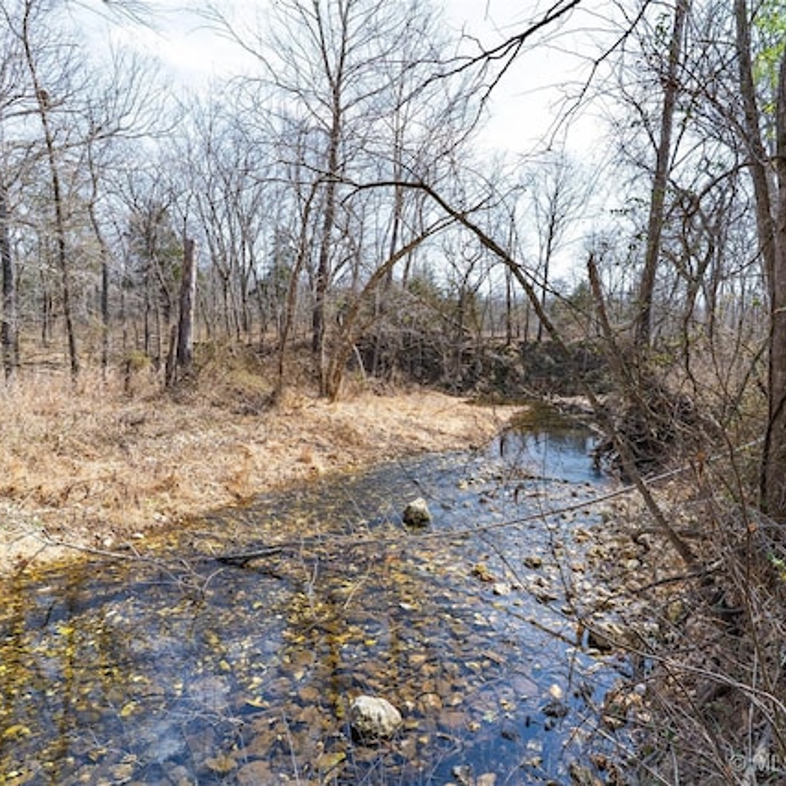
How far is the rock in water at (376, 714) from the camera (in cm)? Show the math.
Edges: (349, 718), (402, 718)
Actual size ≈ 29.1 cm
Size in pixels = 402 - 349 = 53 px
Focal length ≈ 560 px
Depth = focal length * actual size / size in pixels = 560 * 29.1 / 53 = 307.5 cm
